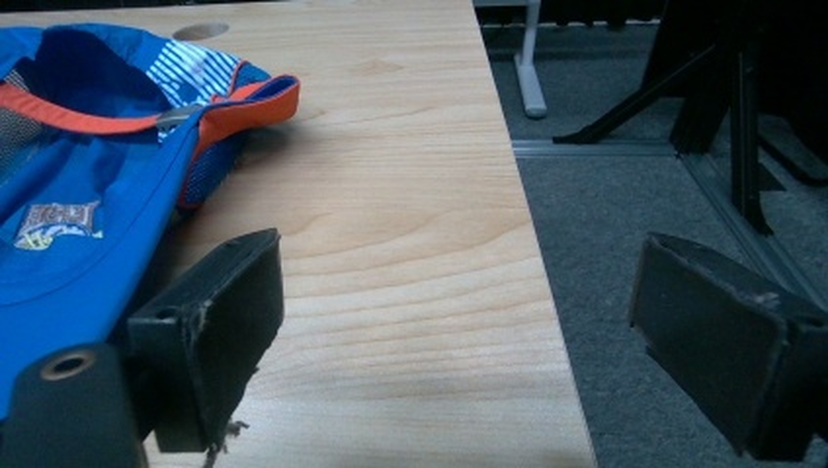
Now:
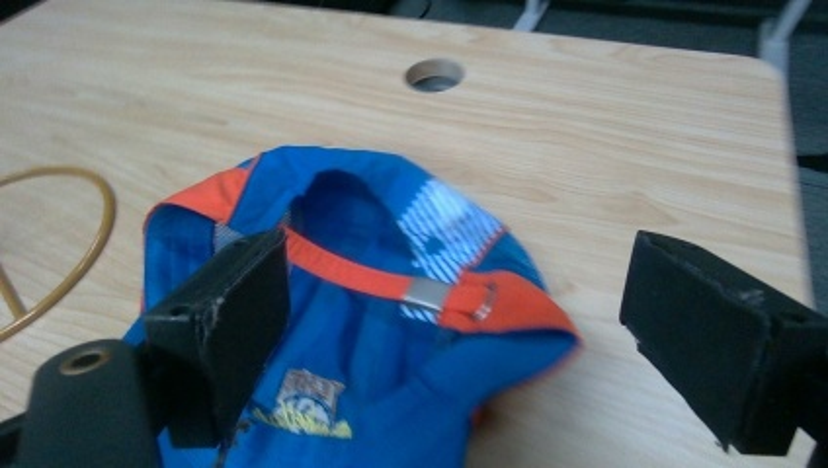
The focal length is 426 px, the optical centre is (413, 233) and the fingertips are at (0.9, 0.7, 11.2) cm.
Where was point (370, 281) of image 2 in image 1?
[123, 126]
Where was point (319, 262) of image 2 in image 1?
[63, 117]
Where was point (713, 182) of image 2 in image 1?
[428, 46]
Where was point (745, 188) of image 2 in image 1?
[449, 45]
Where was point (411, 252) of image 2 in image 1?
[167, 101]
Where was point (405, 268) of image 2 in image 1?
[160, 111]
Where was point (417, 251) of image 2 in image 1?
[172, 99]
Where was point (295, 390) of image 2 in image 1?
[43, 222]
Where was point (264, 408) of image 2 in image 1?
[4, 242]
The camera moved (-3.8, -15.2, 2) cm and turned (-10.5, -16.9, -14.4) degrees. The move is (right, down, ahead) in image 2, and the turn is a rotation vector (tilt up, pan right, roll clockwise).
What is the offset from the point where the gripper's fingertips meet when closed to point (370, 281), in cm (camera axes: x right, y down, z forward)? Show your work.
Same point in image 1: (123, 126)
Lens distortion: small
Without the rotation = (123, 126) rotated by (10.5, 16.9, 14.4) degrees = (306, 7)
Parallax in y = 7 - 281 = -274 px
Pixels from centre = 7 - 233 = -226 px
Depth = (focal length * move down - pixels from centre * move ahead) / parallax = (426 * (-15.2) - (-226) * 2) / (-274) = (-6475.2 - (-452)) / (-274) = -6023.2 / (-274) = 22.0 cm
Right of the camera = (x - centre x) * depth / focal length = (370 - 413) * 22.0 / 426 = -2.2 cm
Down from the camera = (y - centre y) * depth / focal length = (281 - 233) * 22.0 / 426 = 2.5 cm
Offset = (right, down, depth) - fingertips = (-2.2, 2.5, 22.0) - (0.9, 0.7, 11.2) = (-3.1, 1.8, 10.8) cm
Between the fingers? no
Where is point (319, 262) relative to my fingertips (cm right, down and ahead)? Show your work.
Same point in image 1: (63, 117)
Lens distortion: small
Without the rotation = (63, 117) rotated by (10.5, 16.9, 14.4) degrees = (261, -8)
Parallax in y = -8 - 262 = -270 px
Pixels from centre = -8 - 233 = -241 px
Depth = (focal length * move down - pixels from centre * move ahead) / parallax = (426 * (-15.2) - (-241) * 2) / (-270) = (-6475.2 - (-482)) / (-270) = -5993.2 / (-270) = 22.2 cm
Right of the camera = (x - centre x) * depth / focal length = (319 - 413) * 22.2 / 426 = -4.9 cm
Down from the camera = (y - centre y) * depth / focal length = (262 - 233) * 22.2 / 426 = 1.5 cm
Offset = (right, down, depth) - fingertips = (-4.9, 1.5, 22.2) - (0.9, 0.7, 11.2) = (-5.8, 0.8, 11.0) cm
Between the fingers? no
